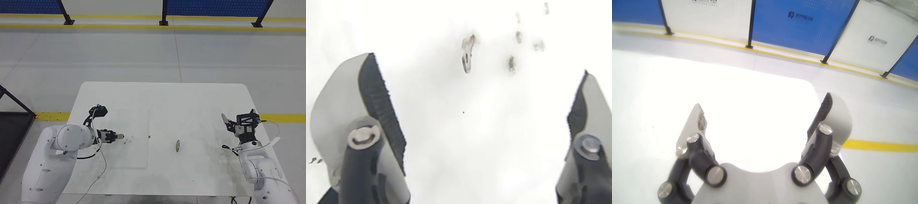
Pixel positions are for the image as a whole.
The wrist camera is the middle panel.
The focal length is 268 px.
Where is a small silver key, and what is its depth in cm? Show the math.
Location: (469, 52)
Endpoints: (463, 69), (470, 35)
Size in pixels = sqrt((470 - 463)^2 + (69 - 35)^2) = 35 px
Real size: about 2.2 cm
Depth = focal length * real size / size in pixels = 268 * 2.2 / 35 = 16.8 cm
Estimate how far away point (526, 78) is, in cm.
19.8
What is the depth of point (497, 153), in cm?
20.7
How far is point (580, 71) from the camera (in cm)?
21.7
